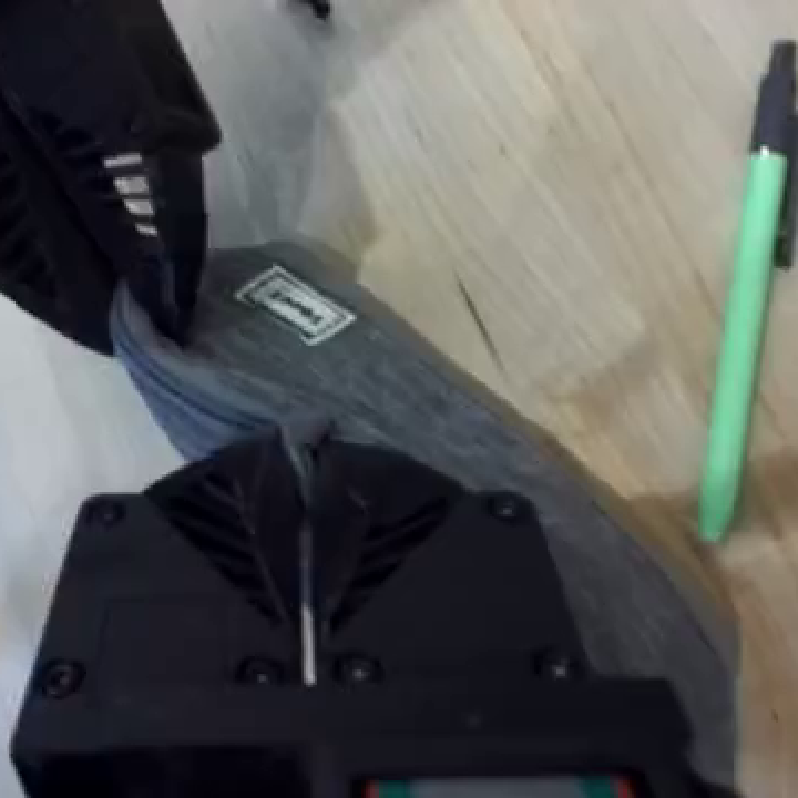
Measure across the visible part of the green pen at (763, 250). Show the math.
True size ≈ 14.5 cm
Endpoints: (718, 538), (795, 48)
Size in pixels = √((795 − 718)² + (538 − 48)²) = 496 px
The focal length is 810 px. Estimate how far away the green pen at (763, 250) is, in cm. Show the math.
Depth = focal length × true size ÷ size in pixels = 810 × 14.5 ÷ 496 = 23.7 cm
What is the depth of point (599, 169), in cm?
26.4
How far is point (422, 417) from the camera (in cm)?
23.3
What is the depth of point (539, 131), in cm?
27.3
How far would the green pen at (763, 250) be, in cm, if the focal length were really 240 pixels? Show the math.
Depth = focal length × true size ÷ size in pixels = 240 × 14.5 ÷ 496 = 7.0 cm
